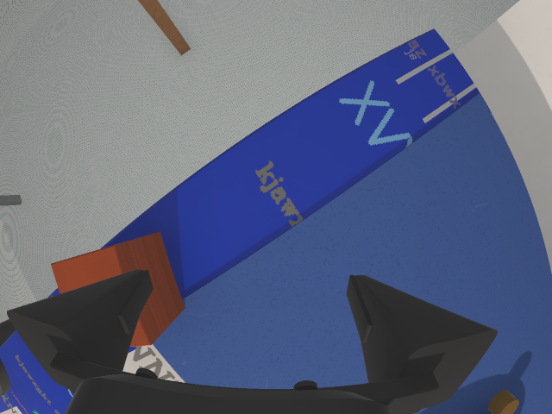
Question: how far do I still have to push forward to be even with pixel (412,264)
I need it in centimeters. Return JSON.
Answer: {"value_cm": 4.7}

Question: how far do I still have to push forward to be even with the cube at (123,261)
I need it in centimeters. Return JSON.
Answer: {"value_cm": 1.2}

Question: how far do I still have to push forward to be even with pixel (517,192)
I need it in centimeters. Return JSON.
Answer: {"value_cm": 5.9}

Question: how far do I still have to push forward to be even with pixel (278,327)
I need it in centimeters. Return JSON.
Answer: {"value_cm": 3.7}

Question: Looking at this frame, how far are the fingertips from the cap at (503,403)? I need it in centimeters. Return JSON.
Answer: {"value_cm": 26.9}

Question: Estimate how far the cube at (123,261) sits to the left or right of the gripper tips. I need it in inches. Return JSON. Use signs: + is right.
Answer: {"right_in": -2.4}

